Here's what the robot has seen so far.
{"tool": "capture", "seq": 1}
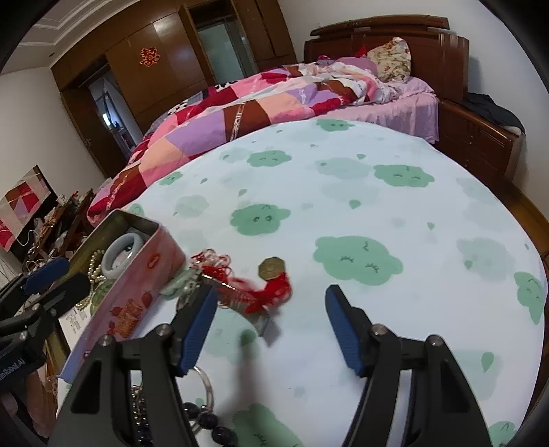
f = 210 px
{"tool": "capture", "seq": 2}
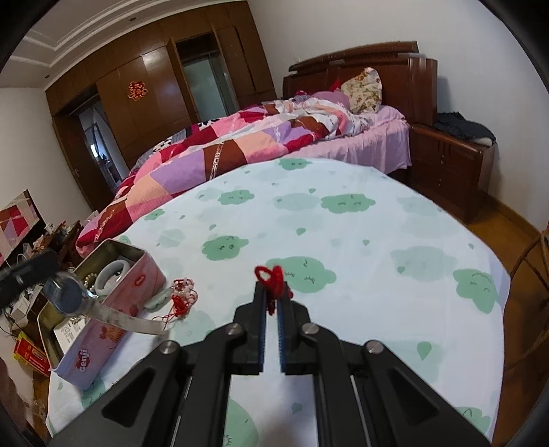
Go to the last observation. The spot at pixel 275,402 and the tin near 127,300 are 18.7 cm apart.
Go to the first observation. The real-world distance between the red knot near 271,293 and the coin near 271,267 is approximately 3.0 cm.
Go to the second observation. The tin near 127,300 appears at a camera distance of 19.0 cm.
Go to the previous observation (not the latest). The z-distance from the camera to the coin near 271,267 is 17.1 cm.
